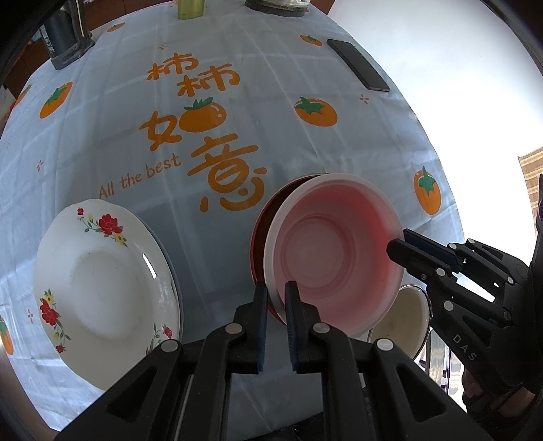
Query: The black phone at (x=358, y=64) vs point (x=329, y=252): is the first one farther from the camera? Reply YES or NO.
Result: YES
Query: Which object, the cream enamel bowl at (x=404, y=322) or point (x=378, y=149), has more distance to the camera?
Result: Point (x=378, y=149) is the farther one.
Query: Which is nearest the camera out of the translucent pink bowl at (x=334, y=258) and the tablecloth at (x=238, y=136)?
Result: The translucent pink bowl is in front.
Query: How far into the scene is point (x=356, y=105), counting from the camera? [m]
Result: I'd say 0.268 m.
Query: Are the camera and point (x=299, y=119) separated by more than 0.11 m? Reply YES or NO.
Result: YES
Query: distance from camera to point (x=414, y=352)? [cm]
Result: Its depth is about 17.8 cm.
